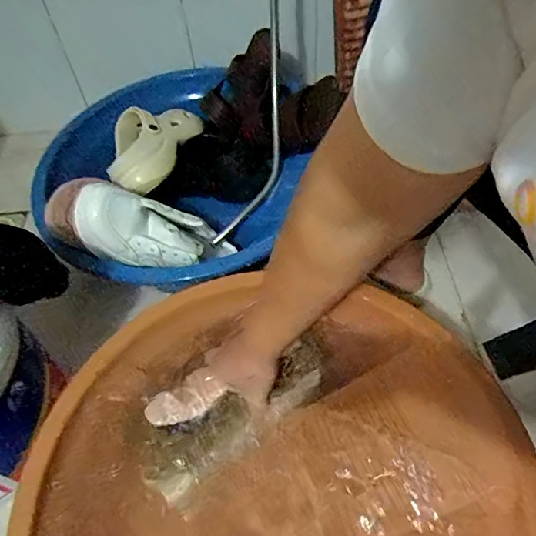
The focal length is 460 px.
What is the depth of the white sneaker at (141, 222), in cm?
64.9
